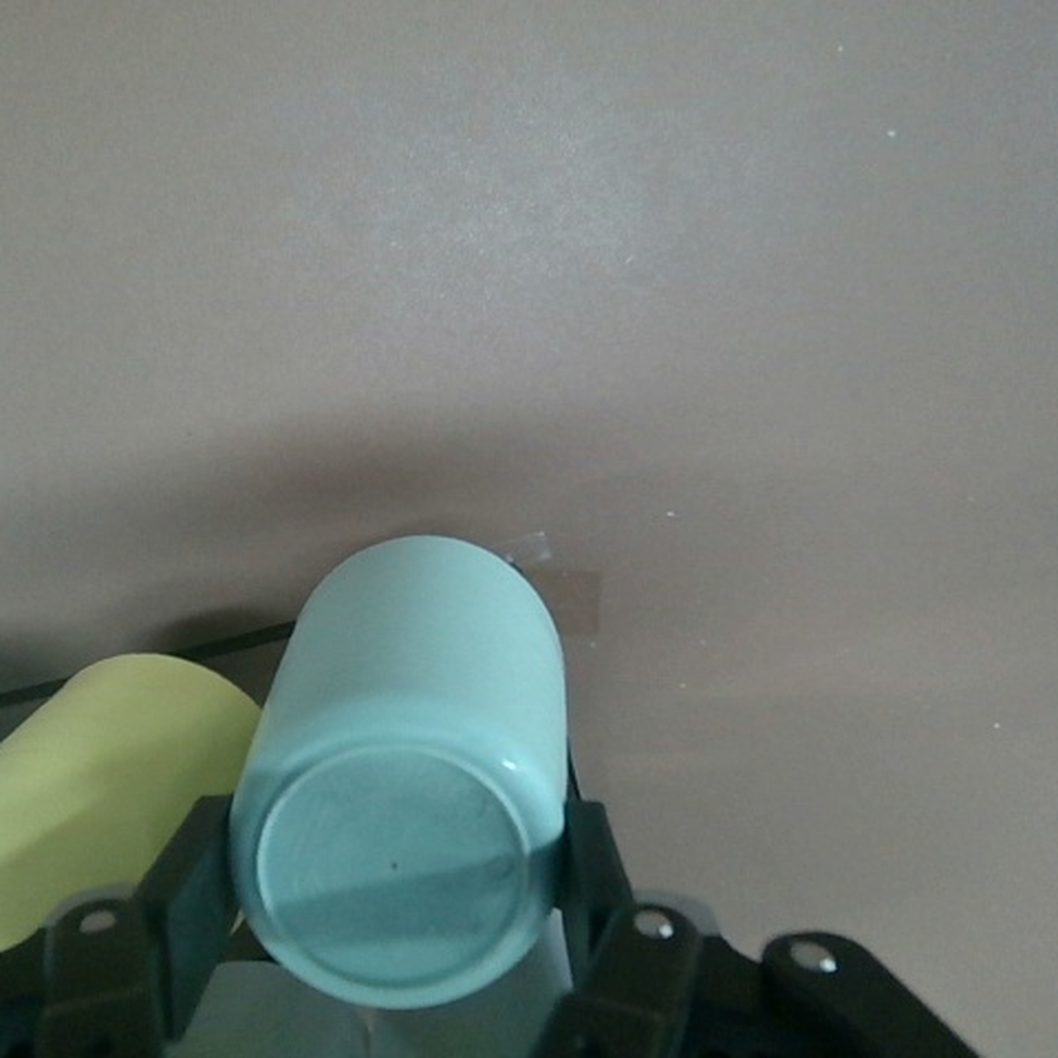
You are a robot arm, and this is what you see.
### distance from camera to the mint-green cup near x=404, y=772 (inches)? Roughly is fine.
5

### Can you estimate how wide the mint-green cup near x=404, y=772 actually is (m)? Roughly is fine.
0.05

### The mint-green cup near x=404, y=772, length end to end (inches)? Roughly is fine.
4

